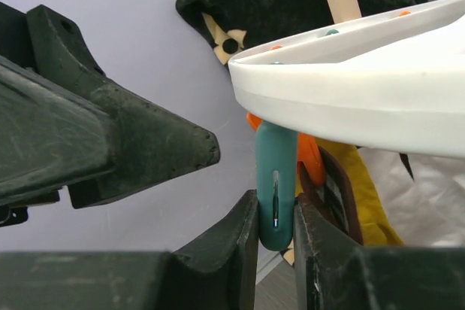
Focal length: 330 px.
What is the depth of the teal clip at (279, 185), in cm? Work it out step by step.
Physical span ~ 1.4 cm
Endpoints: (257, 185), (295, 186)
Span in pixels = sqrt((295 - 257)**2 + (186 - 185)**2) = 38 px
Distance from the camera = focal length * physical span / span in pixels = 330 * 1.4 / 38 = 12.2 cm
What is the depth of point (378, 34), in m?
0.173
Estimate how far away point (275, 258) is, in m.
0.723
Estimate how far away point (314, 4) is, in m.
0.483
